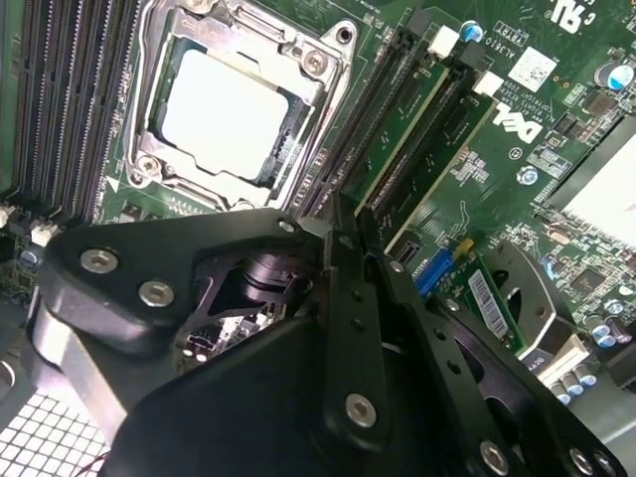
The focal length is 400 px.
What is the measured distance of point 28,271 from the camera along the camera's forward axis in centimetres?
21.6

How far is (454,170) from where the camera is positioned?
0.165m

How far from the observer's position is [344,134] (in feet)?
0.523

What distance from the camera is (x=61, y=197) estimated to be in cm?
18.5

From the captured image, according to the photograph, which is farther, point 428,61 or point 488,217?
point 488,217

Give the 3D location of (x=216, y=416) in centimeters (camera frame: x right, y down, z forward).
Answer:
(-1.6, 2.8, 6.1)

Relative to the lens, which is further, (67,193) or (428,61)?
(67,193)

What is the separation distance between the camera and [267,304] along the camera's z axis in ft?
0.368

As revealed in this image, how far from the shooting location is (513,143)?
157 millimetres

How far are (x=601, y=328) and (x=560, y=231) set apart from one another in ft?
0.195

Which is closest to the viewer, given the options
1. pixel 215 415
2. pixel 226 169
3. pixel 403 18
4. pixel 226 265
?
pixel 215 415

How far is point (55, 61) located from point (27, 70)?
0.044 feet

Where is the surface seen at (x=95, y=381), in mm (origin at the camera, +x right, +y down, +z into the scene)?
(-37, 25, 66)

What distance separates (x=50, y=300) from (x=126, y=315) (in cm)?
1.5

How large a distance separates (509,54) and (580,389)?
18.1 cm

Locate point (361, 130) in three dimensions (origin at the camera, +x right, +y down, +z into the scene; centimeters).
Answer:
(1.8, -4.2, 15.8)

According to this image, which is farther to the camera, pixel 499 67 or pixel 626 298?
pixel 626 298

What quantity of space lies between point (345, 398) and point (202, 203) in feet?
0.438

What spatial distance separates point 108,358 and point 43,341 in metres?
0.017

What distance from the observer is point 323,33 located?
0.141 m

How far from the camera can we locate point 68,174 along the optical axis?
0.178 metres

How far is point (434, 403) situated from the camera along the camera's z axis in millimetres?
77

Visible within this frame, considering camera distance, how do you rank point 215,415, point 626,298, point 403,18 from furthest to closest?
point 626,298, point 403,18, point 215,415
